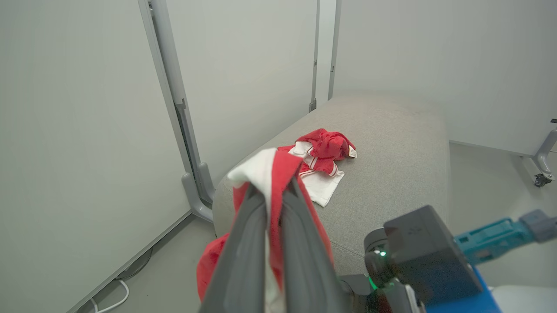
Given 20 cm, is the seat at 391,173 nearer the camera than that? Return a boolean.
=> false
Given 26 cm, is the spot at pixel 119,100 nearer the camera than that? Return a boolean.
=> false
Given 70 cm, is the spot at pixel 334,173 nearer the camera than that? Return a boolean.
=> true
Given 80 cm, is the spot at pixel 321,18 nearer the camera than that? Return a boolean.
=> false
